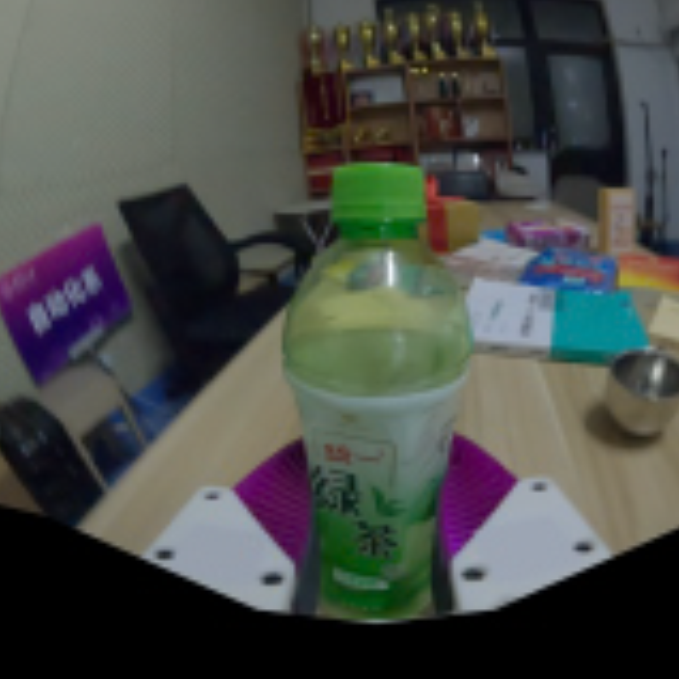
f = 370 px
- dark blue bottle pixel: Not found
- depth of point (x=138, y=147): 1.3 m
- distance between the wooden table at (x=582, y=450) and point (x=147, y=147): 1.9 m
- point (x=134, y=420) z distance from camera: 1.1 m
